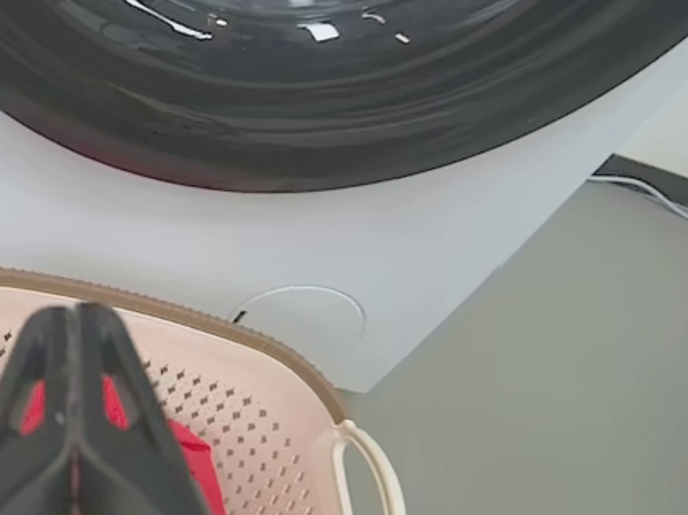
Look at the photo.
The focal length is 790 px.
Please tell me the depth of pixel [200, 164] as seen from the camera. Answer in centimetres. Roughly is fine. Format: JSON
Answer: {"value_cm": 47}
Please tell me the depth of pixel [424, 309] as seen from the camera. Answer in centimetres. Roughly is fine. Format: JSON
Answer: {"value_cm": 67}
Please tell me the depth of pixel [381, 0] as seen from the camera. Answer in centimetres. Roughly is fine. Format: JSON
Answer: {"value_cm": 45}
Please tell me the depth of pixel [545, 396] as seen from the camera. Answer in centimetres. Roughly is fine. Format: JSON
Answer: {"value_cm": 88}
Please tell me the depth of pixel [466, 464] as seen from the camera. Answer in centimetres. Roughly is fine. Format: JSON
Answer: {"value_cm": 76}
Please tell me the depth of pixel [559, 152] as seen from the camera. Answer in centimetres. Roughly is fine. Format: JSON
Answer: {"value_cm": 57}
